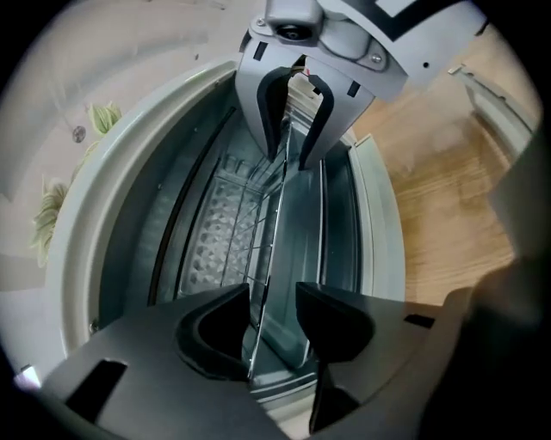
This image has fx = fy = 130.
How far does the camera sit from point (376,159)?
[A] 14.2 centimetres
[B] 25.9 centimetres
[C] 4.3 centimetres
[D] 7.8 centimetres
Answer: A
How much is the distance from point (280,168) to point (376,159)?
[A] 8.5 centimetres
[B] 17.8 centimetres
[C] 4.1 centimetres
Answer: B
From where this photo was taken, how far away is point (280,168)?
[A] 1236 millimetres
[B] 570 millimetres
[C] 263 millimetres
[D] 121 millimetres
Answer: C
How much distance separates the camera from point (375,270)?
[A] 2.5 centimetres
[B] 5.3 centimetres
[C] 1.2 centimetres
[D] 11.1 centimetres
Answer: D
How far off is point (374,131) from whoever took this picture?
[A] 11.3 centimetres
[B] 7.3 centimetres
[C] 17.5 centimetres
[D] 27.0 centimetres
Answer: C
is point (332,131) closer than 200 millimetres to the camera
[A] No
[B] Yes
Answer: B
